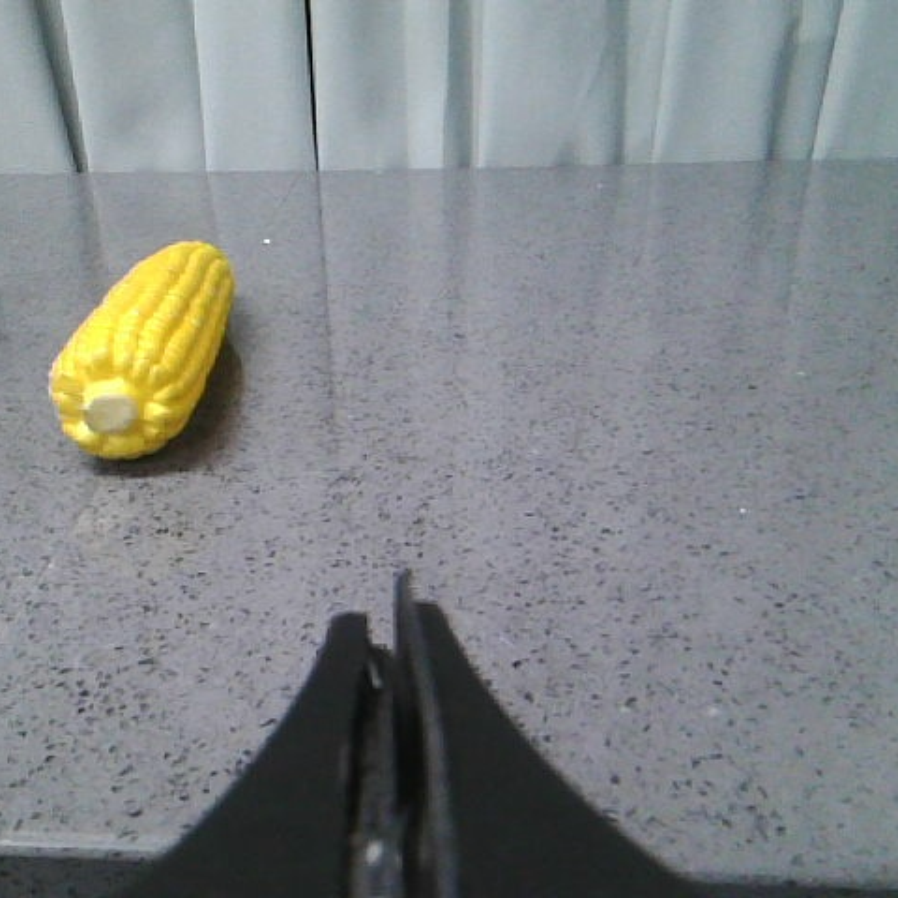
I want to know the distance between the gripper fingertips and the corn at (146, 345). I need it in centimeters.
21.3
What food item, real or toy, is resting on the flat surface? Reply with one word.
Corn
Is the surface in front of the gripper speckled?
Yes, it is speckled.
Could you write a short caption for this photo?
A yellow ear of corn lies on a speckled gray countertop in front of a dark gripper, with a pale curtain behind.
